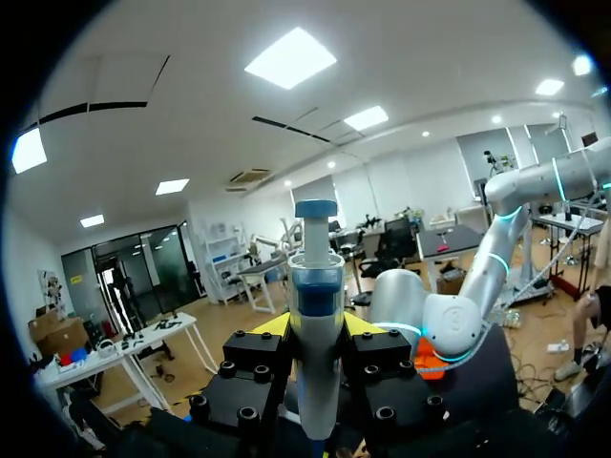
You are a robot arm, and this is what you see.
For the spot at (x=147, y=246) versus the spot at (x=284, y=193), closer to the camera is the spot at (x=147, y=246).
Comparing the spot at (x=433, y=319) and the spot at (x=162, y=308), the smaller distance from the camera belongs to the spot at (x=433, y=319).
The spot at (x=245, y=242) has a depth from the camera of 16.7 ft.
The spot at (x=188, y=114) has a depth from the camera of 4.7 ft.
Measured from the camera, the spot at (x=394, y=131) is 10.1 ft away.
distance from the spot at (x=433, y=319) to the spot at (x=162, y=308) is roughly 20.0 ft
